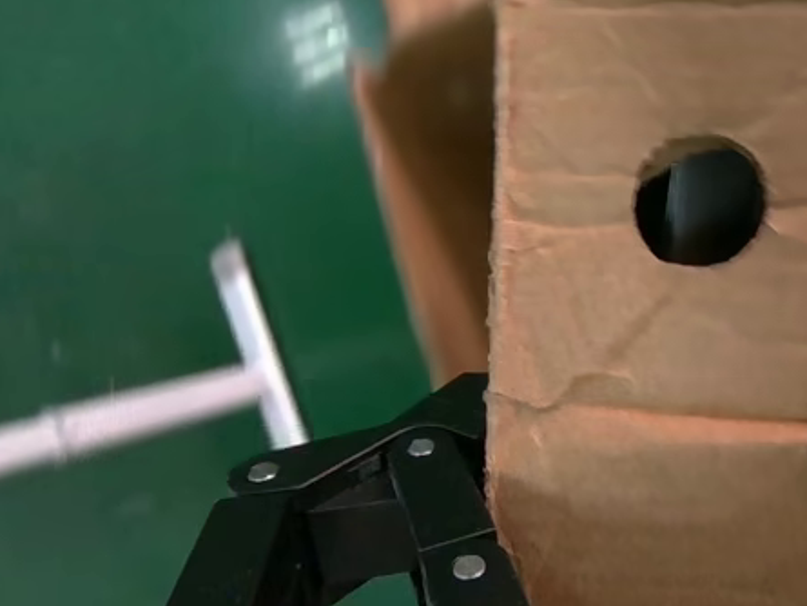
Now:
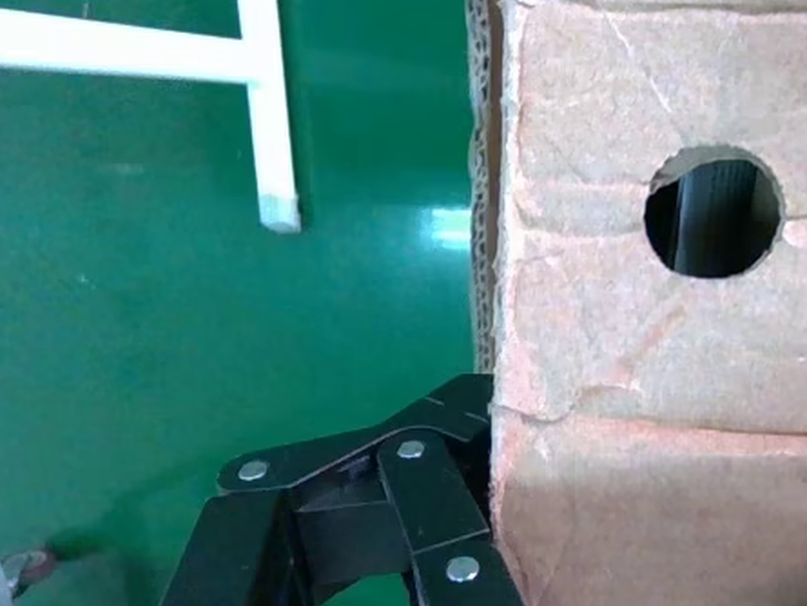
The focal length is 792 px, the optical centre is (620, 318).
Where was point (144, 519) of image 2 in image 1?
out of view
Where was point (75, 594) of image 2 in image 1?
out of view
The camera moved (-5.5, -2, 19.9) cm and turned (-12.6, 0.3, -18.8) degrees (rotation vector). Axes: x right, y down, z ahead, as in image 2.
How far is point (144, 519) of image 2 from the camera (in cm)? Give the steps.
Match in image 1: out of view, so can't triangulate
Depth: about 172.7 cm
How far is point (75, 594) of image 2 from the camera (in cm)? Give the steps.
Match in image 1: out of view, so can't triangulate
Depth: about 187.1 cm
